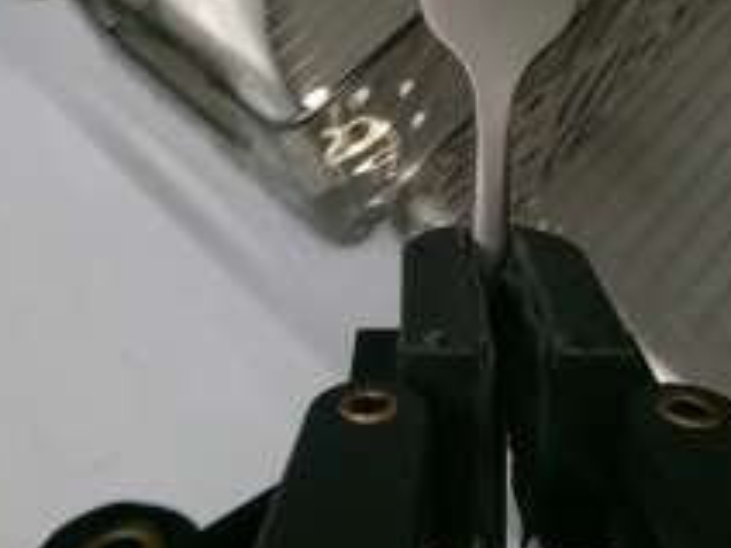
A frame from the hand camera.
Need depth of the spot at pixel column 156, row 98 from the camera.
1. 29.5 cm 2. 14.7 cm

1

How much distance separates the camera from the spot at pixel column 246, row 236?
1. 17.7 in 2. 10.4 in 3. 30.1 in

2

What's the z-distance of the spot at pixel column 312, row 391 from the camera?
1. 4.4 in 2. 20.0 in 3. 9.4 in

3

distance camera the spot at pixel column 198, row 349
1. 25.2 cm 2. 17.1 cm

1

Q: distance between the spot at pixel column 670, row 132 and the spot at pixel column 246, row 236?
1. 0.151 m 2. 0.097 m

1

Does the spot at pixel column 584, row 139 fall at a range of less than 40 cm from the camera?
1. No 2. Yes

2

